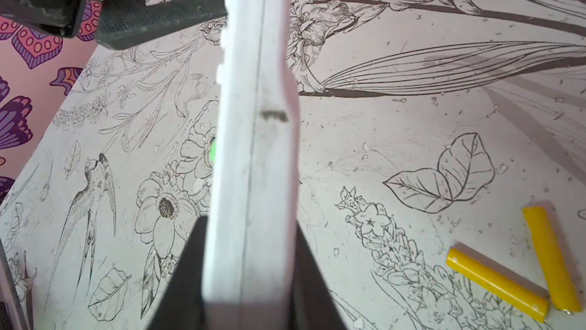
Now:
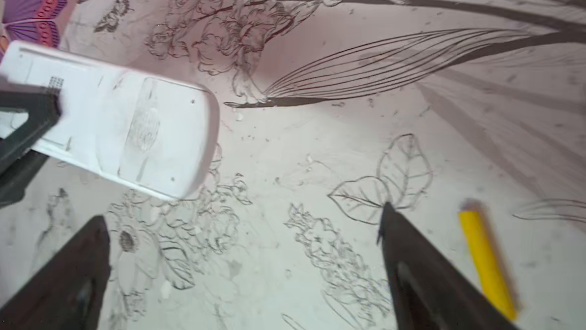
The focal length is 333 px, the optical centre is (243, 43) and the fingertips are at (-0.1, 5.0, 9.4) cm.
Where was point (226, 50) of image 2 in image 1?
[285, 42]
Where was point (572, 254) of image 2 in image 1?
out of view
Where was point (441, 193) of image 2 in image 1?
[504, 190]
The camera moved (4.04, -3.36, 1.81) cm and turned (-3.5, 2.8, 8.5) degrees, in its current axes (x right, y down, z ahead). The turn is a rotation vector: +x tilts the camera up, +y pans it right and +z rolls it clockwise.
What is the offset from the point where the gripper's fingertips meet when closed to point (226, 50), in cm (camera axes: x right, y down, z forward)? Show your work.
In image 1: (285, 42)
Lens distortion: small
Without the rotation = (285, 42) rotated by (3.5, -2.8, -8.5) degrees = (267, 17)
Parallax in x = 267 - 226 = 41 px
Pixels from centre = 267 - 243 = 24 px
Depth = (focal length × move right - pixels from centre × move ahead) / parallax = (333 × 4.04 - 24 × 1.81) / 41 = (1345.32 - 43.44) / 41 = 1301.88 / 41 = 31.8 cm
Right of the camera = (x - centre x) × depth / focal length = (226 - 243) × 31.8 / 333 = -1.6 cm
Down from the camera = (y - centre y) × depth / focal length = (50 - 43) × 31.8 / 333 = 0.7 cm
Offset = (right, down, depth) - fingertips = (-1.6, 0.7, 31.8) - (-0.1, 5.0, 9.4) = (-1.5, -4.3, 22.4) cm
If I closed now, would that point be between the fingertips? no
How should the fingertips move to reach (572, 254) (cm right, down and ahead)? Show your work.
In image 1: out of view, so can't triangulate
Depth by eye ≈ 15.1 cm
Right of the camera ≈ 15.0 cm
Down from the camera ≈ 8.9 cm
Offset = (right, down, depth) - fingertips = (15.0, 8.9, 15.1) - (-0.1, 5.0, 9.4) = (15.1, 3.9, 5.7) cm
If I closed now, would that point be between the fingertips? no
